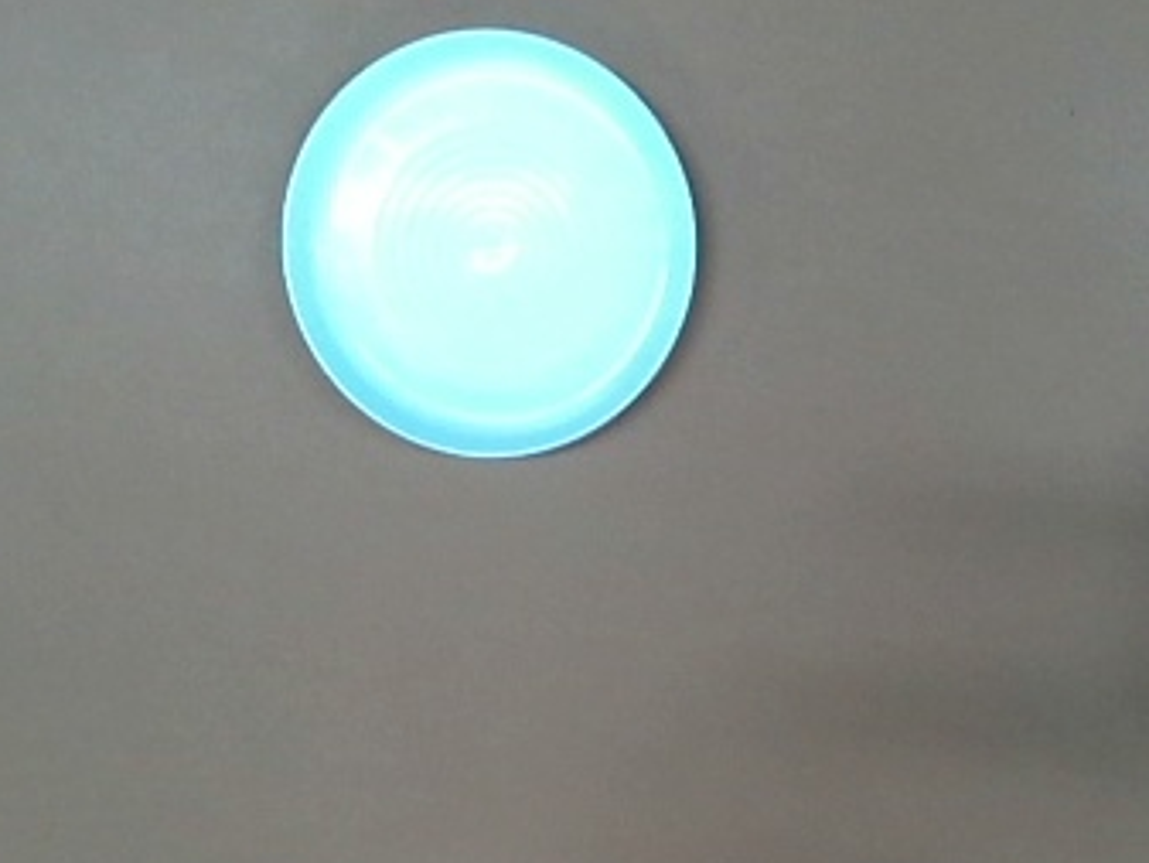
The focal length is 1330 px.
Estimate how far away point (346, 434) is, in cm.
61.9
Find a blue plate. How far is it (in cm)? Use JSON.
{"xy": [489, 223], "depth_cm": 58.9}
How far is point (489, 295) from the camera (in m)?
0.595
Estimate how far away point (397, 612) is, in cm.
63.6
